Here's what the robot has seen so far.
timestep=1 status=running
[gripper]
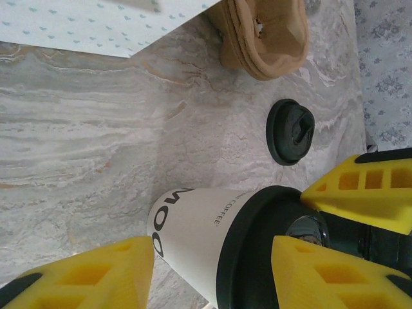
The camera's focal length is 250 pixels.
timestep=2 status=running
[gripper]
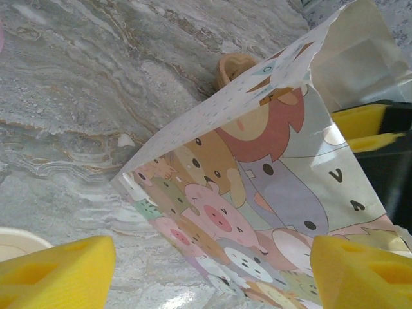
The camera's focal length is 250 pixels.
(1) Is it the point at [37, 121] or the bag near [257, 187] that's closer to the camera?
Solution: The bag near [257, 187] is closer to the camera.
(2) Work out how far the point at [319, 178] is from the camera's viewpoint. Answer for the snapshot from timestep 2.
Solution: I'd estimate 10.6 cm.
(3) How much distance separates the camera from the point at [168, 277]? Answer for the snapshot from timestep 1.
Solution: Depth: 22.7 cm.
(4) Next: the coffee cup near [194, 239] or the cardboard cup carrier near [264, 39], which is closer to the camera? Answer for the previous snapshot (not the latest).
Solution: The coffee cup is closest.
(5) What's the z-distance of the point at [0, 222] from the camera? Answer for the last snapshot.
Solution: Looks like 23.2 cm.
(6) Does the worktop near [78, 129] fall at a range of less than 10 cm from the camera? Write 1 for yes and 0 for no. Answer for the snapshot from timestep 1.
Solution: 0
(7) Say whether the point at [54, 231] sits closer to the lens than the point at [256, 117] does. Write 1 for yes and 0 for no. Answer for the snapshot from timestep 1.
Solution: 1
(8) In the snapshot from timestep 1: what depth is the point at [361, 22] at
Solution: That's 55.2 cm.
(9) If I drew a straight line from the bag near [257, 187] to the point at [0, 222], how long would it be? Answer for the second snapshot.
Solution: Best guess: 24.5 cm.
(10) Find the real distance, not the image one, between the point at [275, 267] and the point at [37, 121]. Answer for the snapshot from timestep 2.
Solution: The distance is about 27.5 cm.
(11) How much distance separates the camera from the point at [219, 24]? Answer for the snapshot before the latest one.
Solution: Around 24.1 cm.
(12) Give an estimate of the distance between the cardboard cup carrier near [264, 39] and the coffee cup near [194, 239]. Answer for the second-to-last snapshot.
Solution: Approximately 22.9 cm.
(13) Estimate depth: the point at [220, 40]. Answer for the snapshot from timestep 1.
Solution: Estimated at 26.1 cm.
